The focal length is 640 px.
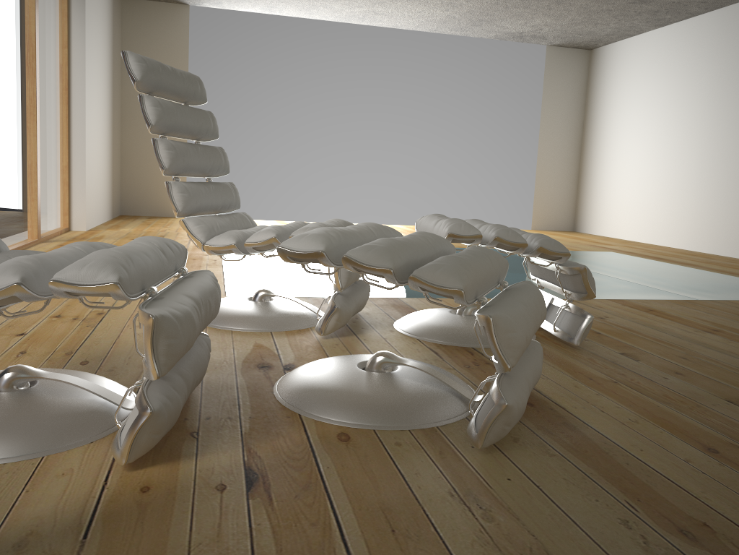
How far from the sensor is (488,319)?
4.27ft

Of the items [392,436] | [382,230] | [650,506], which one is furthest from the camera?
[382,230]

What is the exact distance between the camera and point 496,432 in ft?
4.37

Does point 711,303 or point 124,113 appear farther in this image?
point 124,113

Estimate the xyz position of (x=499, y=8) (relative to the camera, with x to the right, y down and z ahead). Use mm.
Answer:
(1391, -2666, 6832)

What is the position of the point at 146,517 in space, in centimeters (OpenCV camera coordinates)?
(-36, 42, 103)

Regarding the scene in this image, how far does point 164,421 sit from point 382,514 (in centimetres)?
45

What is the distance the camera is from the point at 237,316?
7.71 ft

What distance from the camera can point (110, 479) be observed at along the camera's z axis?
1154mm

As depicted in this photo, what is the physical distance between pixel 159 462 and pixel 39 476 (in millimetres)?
205

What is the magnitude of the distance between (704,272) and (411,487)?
4.39 metres

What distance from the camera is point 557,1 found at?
6.46 m

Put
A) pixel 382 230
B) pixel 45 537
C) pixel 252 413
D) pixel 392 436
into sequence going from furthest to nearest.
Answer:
1. pixel 382 230
2. pixel 252 413
3. pixel 392 436
4. pixel 45 537

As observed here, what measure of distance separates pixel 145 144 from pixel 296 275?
464 cm

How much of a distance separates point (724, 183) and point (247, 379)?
19.9 feet

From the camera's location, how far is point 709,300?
354 cm

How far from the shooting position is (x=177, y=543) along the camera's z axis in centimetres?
97

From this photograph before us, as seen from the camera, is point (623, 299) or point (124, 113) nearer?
point (623, 299)

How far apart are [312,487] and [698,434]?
3.14 feet

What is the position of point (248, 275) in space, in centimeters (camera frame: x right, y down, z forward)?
(-67, 10, 354)

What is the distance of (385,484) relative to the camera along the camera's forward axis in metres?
1.19

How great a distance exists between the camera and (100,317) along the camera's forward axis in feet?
7.81
